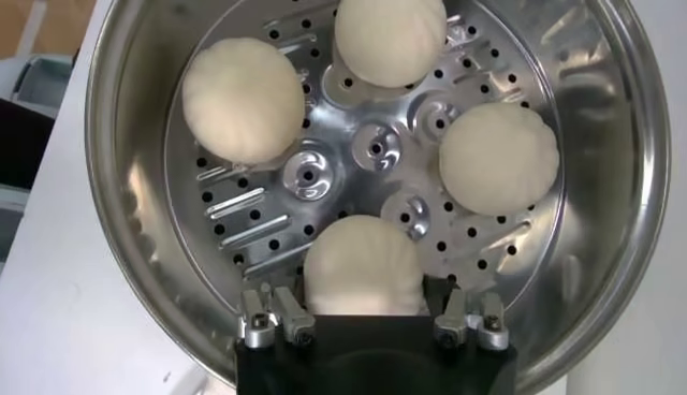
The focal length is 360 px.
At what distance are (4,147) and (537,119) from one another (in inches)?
36.24

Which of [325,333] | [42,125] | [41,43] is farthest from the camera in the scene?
[41,43]

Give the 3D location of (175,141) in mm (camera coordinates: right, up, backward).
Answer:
(-110, 39, -226)

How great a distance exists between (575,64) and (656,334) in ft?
1.104

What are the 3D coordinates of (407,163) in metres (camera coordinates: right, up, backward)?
(0.041, 0.026, -0.247)

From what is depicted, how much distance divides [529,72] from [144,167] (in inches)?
10.38

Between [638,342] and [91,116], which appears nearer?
[91,116]

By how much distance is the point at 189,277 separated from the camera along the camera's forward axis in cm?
20.5

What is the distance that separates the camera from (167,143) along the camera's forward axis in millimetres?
223

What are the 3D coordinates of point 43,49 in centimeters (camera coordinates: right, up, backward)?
(-98.6, 49.2, -114.6)

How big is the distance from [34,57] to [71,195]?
823 millimetres

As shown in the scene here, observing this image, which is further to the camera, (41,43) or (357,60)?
(41,43)

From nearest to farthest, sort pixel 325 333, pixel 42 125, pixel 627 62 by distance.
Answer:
pixel 325 333 → pixel 627 62 → pixel 42 125

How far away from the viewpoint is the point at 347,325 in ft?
0.523

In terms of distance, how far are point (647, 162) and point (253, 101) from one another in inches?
8.58

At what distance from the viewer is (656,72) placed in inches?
7.56

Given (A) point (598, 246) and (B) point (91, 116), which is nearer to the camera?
(B) point (91, 116)

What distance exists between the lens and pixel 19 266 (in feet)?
1.136

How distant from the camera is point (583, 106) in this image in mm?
225

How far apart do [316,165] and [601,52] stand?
0.181m

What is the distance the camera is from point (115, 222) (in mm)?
157

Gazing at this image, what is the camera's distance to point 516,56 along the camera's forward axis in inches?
10.15

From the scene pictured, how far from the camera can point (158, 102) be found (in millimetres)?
213
